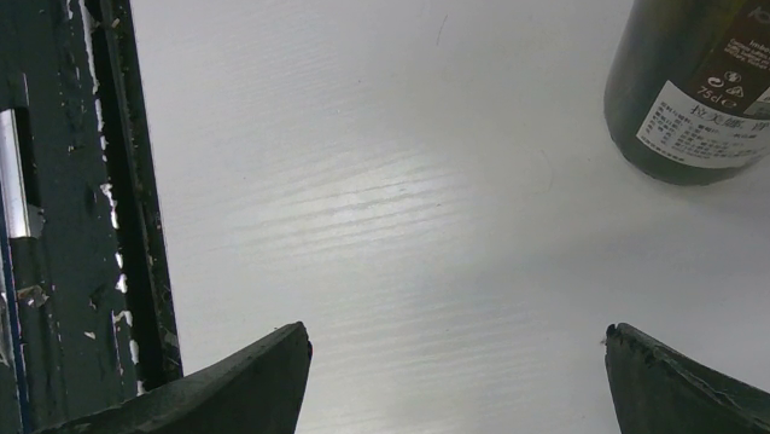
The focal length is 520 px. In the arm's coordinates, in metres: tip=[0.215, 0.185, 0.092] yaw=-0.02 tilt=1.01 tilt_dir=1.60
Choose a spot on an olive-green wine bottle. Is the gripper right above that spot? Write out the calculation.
Olive-green wine bottle: at (746, 55)
Spot straight below the gripper: (474, 336)
Error right in the picture ≈ 0.074 m
Error up in the picture ≈ 0.065 m
Picture right, in the arm's axes = (cos(yaw), sin(yaw)) = (cos(-0.02), sin(-0.02)) = (1.000, -0.020)
Picture up, in the arm's axes = (-sin(yaw), cos(yaw)) = (0.020, 1.000)
Move = error right · picture right + error up · picture up = 0.074 · (1.000, -0.020) + 0.065 · (0.020, 1.000) = (0.075, 0.064) m
New position = tip + move = (0.215, 0.185) + (0.075, 0.064) = (0.290, 0.249) m
Distance to move = √(0.075² + 0.064²) = 0.099 m
Lined up (within 0.02 m)? 0.099 ≥ 0.02, so no
